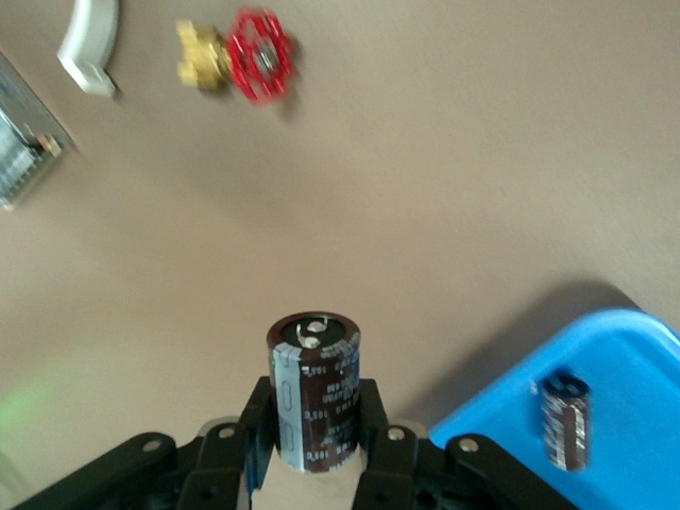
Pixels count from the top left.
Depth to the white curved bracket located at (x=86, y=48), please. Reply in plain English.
Estimated at 11.0 in.
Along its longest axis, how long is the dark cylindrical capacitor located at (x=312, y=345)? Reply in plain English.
Around 2.1 in long.
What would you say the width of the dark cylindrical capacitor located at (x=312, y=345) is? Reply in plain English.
The dark cylindrical capacitor located at (x=312, y=345): about 1.1 in.
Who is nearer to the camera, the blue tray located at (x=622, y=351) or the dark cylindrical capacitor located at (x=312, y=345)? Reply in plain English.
the dark cylindrical capacitor
